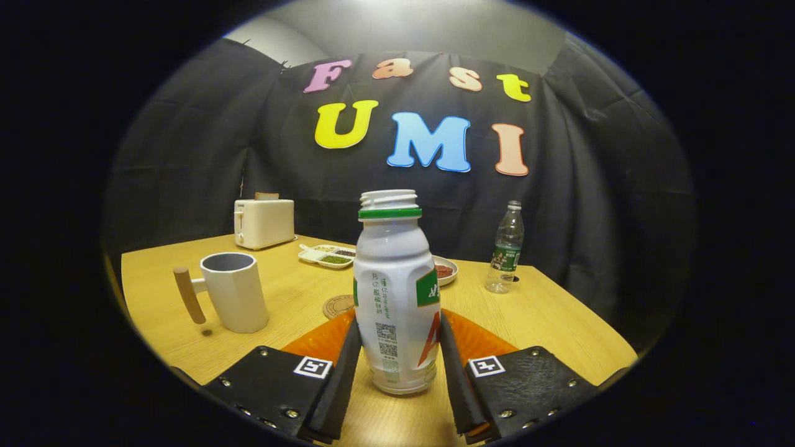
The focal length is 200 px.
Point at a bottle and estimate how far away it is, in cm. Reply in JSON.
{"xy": [396, 292], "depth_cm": 9.9}
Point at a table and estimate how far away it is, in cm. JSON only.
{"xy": [546, 310], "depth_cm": 28.5}
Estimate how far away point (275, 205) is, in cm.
56.0
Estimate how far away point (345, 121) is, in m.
0.769
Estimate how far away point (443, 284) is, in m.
0.394
